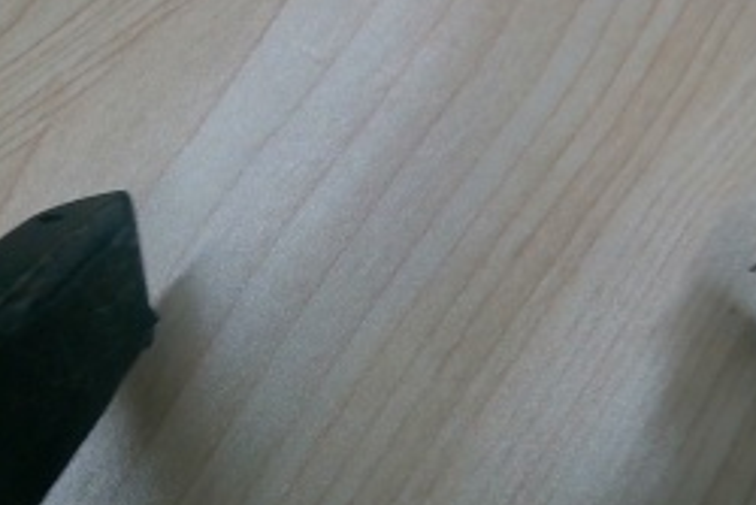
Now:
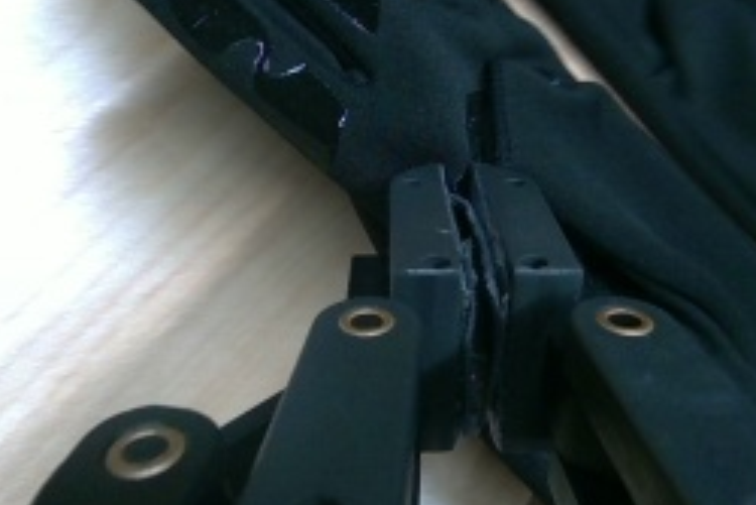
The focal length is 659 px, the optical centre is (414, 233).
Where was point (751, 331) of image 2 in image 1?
out of view
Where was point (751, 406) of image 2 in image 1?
on the gripper
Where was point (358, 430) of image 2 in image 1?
on the gripper
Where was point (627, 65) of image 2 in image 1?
out of view
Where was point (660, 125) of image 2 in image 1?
out of view
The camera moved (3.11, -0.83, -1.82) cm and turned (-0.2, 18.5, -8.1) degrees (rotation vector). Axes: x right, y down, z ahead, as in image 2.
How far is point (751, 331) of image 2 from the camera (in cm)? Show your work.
In image 1: out of view, so can't triangulate
Depth by eye ≈ 15.5 cm
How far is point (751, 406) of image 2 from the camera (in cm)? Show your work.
In image 1: it moves with the camera, so can't triangulate
Depth by eye ≈ 6.1 cm
